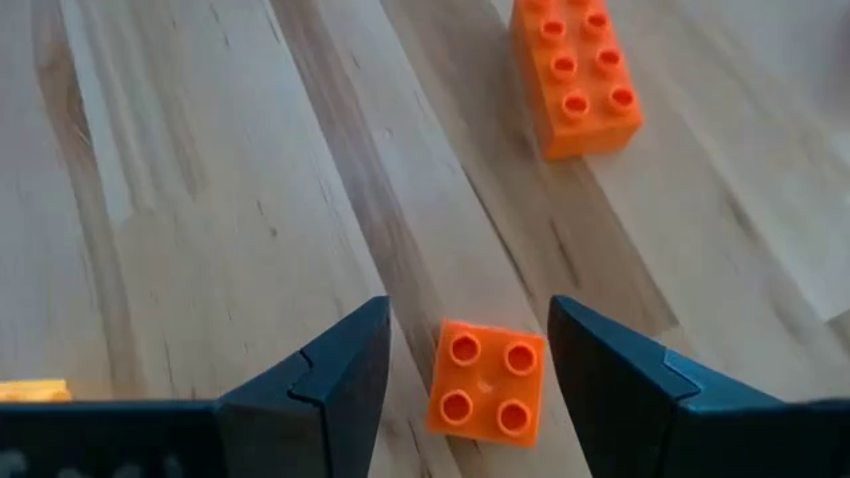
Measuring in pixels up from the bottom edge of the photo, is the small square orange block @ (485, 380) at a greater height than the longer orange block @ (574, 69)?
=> no
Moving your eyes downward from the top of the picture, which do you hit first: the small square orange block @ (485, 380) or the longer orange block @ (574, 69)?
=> the longer orange block
